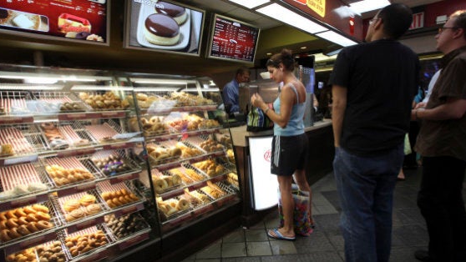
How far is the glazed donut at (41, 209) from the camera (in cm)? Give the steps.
Opposite edges: (33, 206), (49, 210)
Actual span ~ 13.4 cm
Span in the image = sqrt((49 - 33)**2 + (210 - 206)**2) = 16 px
Focal length ~ 250 px
Distance = focal length * actual span / span in the image = 250 * 13.4 / 16 = 209.4 cm
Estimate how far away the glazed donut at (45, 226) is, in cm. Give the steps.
Opposite edges: (35, 225), (52, 225)
Actual span ~ 13.1 cm
Span in the image = 52 - 35 = 17 px
Distance = focal length * actual span / span in the image = 250 * 13.1 / 17 = 192.6 cm
